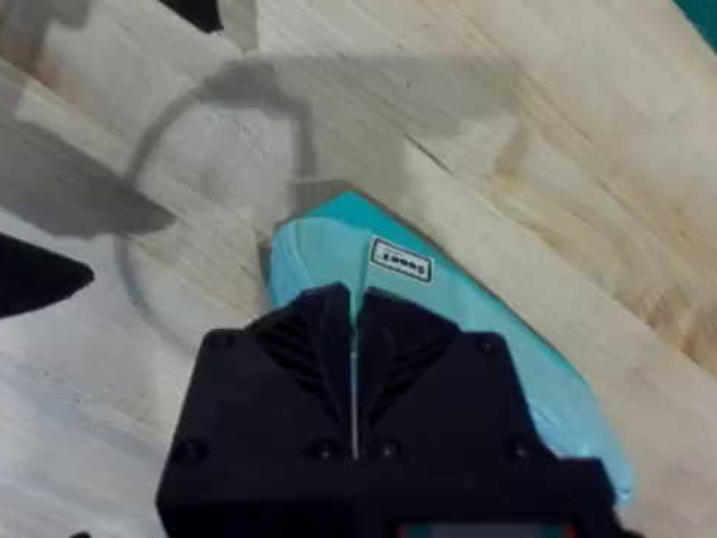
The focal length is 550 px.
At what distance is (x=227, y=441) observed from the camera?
0.359ft

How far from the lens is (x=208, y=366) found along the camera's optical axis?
0.435 feet

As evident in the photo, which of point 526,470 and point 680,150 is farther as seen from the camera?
point 680,150

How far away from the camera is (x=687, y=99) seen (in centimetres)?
31.6

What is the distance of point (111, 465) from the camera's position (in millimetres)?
329

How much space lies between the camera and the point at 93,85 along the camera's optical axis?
0.27 metres

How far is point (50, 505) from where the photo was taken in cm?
33.1

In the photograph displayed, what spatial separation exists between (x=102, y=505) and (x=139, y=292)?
0.465ft

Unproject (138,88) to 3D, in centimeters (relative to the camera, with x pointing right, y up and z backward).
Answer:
(-11.2, 9.1, -27.4)

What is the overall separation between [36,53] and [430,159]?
0.21 metres

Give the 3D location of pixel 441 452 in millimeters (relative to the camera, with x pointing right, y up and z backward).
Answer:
(16, -35, -106)

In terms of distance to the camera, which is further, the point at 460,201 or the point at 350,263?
the point at 460,201

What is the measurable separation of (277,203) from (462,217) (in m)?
0.11

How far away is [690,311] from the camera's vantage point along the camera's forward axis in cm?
35.6

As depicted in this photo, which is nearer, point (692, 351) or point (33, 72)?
point (33, 72)

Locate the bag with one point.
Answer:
(465, 323)

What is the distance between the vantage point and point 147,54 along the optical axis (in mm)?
270

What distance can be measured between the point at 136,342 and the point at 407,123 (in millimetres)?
196
